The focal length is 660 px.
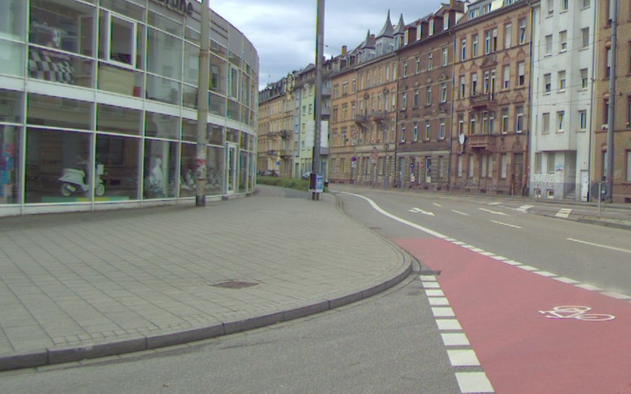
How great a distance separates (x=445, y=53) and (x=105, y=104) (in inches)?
1786

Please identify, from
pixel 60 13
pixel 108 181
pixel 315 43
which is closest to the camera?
pixel 60 13

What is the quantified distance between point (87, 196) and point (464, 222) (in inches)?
426

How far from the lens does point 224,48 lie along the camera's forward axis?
28.4 m

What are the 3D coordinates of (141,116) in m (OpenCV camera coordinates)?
(-5.35, -2.45, 22.26)

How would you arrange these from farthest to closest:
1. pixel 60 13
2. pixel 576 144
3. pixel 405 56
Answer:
1. pixel 405 56
2. pixel 576 144
3. pixel 60 13

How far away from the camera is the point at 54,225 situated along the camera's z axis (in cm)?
1542

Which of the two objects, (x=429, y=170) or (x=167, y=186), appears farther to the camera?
(x=429, y=170)

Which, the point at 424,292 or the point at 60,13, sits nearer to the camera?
the point at 424,292

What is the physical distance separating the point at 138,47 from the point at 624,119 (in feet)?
97.9

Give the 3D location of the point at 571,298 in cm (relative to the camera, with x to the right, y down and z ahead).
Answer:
(318, 123, 784)

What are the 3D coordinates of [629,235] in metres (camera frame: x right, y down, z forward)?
(7.78, 0.93, 15.29)

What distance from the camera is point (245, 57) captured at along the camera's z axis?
3231cm

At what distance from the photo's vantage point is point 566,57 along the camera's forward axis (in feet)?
142

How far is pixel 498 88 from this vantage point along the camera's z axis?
5292 cm

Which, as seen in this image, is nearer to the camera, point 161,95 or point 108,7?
point 108,7

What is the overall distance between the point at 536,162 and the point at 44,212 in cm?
3796

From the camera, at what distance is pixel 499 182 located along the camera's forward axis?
2066 inches

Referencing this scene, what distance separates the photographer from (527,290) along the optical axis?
849 centimetres

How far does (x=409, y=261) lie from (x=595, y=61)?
116 ft

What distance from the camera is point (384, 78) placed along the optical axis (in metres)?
76.5

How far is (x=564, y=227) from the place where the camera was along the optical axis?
17245mm

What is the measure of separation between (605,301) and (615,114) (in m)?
35.9
